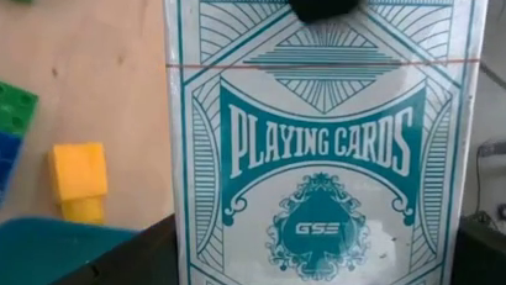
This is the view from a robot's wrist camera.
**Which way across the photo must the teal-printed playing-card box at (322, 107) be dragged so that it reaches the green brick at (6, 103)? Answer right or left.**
left

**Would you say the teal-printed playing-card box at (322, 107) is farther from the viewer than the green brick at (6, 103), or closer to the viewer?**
closer

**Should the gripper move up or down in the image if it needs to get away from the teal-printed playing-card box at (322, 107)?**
down

